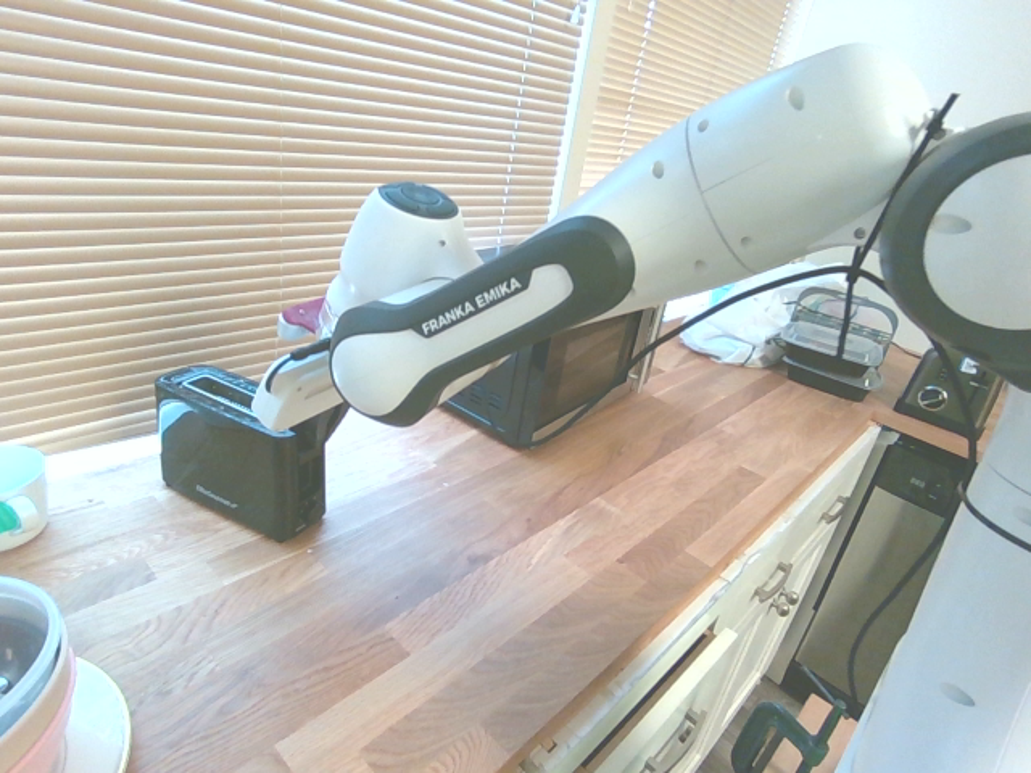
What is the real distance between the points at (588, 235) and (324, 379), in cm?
33.4
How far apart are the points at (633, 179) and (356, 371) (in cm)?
23.4
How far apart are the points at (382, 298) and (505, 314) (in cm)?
18.3
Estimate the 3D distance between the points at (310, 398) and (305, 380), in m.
0.037
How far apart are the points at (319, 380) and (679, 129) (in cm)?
39.1
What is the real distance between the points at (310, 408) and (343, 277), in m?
0.147
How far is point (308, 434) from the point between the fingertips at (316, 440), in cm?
1.6
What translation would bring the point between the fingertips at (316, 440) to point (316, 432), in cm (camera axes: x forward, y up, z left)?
-2.9, 1.2, -0.9
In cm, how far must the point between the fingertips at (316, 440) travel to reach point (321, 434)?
3.6
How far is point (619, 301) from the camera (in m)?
0.401
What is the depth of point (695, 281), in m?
0.402
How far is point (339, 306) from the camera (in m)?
0.583
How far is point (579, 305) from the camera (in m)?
0.396
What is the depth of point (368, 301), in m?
0.565
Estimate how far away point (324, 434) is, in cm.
73.1
